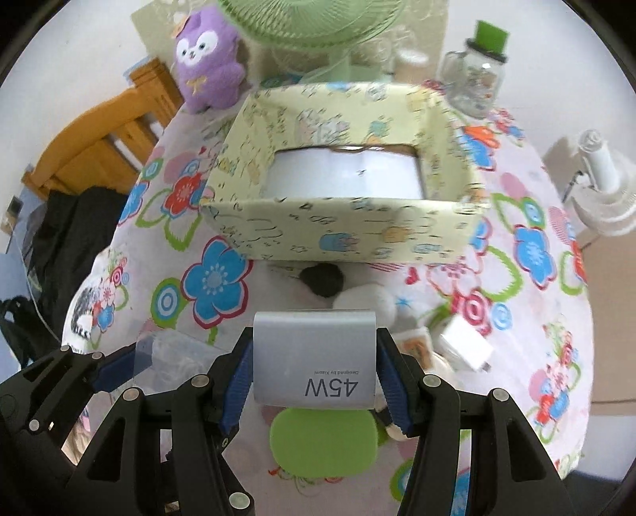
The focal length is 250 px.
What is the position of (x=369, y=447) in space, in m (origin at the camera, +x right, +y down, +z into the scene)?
(0.045, 0.148, 0.163)

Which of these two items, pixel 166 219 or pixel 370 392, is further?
pixel 166 219

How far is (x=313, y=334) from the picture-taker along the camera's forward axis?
0.10 m

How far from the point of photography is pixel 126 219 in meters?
0.29

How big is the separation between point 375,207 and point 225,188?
112mm

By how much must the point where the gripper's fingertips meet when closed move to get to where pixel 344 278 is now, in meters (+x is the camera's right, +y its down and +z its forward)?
(0.025, -0.030, 0.095)

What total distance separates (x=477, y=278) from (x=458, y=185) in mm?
104

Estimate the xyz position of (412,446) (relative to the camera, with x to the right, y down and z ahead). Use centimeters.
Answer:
(8.5, 15.6, 16.4)

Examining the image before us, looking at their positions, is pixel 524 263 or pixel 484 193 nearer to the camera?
pixel 484 193

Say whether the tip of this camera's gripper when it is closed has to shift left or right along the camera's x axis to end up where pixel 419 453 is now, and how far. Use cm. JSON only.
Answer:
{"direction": "right", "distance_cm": 2.7}

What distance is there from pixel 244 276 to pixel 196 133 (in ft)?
0.97

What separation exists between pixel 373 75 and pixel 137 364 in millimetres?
496

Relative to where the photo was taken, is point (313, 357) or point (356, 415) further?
point (356, 415)

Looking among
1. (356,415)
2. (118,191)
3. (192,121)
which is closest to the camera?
(356,415)

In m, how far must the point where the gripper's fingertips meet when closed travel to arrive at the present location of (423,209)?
0.10

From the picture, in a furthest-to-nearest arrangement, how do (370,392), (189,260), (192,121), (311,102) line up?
(192,121), (189,260), (311,102), (370,392)

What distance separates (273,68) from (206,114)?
0.17 meters

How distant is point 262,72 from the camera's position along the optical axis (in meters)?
0.37

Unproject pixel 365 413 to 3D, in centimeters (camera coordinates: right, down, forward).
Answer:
(4.0, 11.7, 17.4)

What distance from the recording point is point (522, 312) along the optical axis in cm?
18.9

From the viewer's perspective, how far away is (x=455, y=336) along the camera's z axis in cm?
16.1

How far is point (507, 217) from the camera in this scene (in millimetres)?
228

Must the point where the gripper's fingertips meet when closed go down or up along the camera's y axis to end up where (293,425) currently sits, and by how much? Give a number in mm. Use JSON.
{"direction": "down", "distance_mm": 93}

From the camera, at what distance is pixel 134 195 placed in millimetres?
306

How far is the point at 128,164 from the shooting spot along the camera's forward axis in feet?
1.82

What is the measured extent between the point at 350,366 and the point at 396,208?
92 millimetres

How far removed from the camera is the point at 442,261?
0.647ft
